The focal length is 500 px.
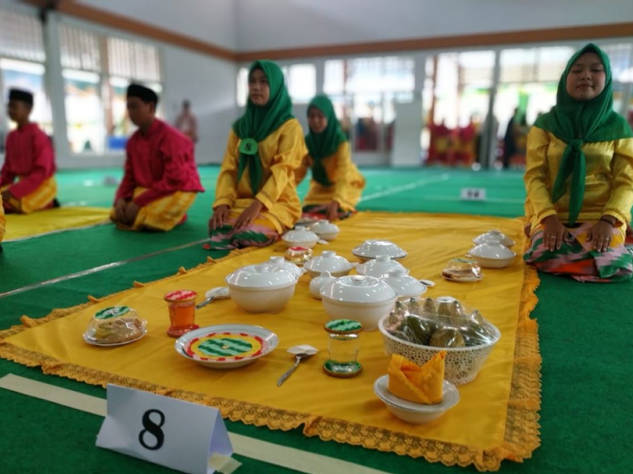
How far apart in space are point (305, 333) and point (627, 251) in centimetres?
159

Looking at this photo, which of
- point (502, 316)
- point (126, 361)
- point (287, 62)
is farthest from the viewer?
point (287, 62)

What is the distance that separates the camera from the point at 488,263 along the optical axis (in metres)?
2.23

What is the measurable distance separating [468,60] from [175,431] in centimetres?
1193

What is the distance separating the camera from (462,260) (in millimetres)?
2122

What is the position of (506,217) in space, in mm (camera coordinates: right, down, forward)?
(1481, -155, 3889)

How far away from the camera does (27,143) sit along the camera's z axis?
3.99 m

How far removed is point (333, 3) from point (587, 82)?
36.3 feet

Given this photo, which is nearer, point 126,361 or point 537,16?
point 126,361

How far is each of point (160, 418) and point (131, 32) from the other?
1085 centimetres

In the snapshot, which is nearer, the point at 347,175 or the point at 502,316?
the point at 502,316

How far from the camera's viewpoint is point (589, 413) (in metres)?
1.09

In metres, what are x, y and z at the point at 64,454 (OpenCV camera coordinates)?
(-0.48, 0.42, 0.96)

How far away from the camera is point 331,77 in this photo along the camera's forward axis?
1262cm

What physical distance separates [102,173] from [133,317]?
8193 millimetres

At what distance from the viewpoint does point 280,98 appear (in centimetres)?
292

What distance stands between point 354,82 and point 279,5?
2681mm

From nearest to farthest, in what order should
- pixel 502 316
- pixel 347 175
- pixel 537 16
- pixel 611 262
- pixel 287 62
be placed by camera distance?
pixel 502 316, pixel 611 262, pixel 347 175, pixel 537 16, pixel 287 62

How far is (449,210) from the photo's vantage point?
443 cm

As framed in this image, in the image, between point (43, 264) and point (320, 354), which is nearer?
point (320, 354)

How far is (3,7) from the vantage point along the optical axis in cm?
801

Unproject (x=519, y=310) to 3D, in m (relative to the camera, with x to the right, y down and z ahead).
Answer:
(0.69, 0.25, 1.71)

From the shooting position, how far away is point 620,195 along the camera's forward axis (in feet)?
7.02
